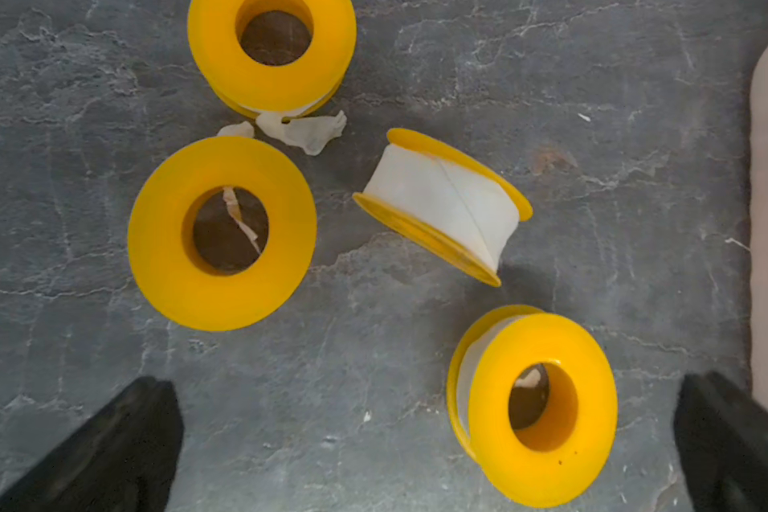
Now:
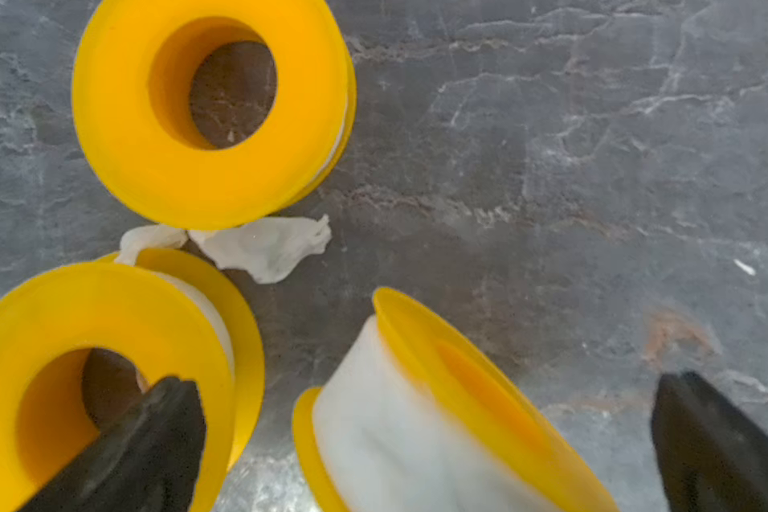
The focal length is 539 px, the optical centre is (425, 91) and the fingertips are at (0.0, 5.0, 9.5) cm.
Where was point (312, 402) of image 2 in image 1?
[365, 189]
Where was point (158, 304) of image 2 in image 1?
[262, 155]
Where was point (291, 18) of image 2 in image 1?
out of view
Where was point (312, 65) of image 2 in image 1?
[334, 14]
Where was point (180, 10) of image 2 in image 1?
out of view
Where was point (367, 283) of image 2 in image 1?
[371, 150]
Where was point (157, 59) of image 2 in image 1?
[237, 16]
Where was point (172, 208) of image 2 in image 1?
[261, 102]
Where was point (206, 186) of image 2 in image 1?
[280, 87]
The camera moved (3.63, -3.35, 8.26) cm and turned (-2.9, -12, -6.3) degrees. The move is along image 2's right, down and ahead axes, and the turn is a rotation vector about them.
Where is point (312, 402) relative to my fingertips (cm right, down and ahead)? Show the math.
Match in image 1: (365, 189)
Lens distortion: small
With the camera's turn undone = (365, 189) rotated by (2.9, 12, 6.3) degrees = (469, 160)
Parallax in y = 160 − 402 = -242 px
Pixels from centre = 160 − 91 = 69 px
Depth = (focal length × move down − pixels from centre × move ahead) ÷ parallax = (539 × (-3.35) − 69 × 8.26) ÷ (-242) = (-1805.65 − 569.94) ÷ (-242) = -2375.59 ÷ (-242) = 9.8 cm
Right of the camera ≈ -2.1 cm
Down from the camera ≈ 5.3 cm
From the fingertips = (right, down, depth) − fingertips = (-2.1, 5.3, 9.8) − (0.0, 5.0, 9.5) = (-2.1, 0.3, 0.3) cm
Between the fingers? maybe
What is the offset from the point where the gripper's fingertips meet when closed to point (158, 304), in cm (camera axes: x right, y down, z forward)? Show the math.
Match in image 1: (262, 155)
Lens distortion: small
With the camera's turn undone = (262, 155) rotated by (2.9, 12, 6.3) degrees = (375, 114)
Parallax in x = 375 − 158 = 217 px
Pixels from centre = 375 − 425 = -50 px
Depth = (focal length × move right − pixels from centre × move ahead) ÷ parallax = (539 × 3.63 − (-50) × 8.26) ÷ 217 = (1956.57 − (-413)) ÷ 217 = 2369.57 ÷ 217 = 10.9 cm
Right of the camera ≈ -5.4 cm
Down from the camera ≈ 4.0 cm
From the fingertips = (right, down, depth) − fingertips = (-5.4, 4.0, 10.9) − (0.0, 5.0, 9.5) = (-5.4, -1.0, 1.4) cm
Between the fingers? no
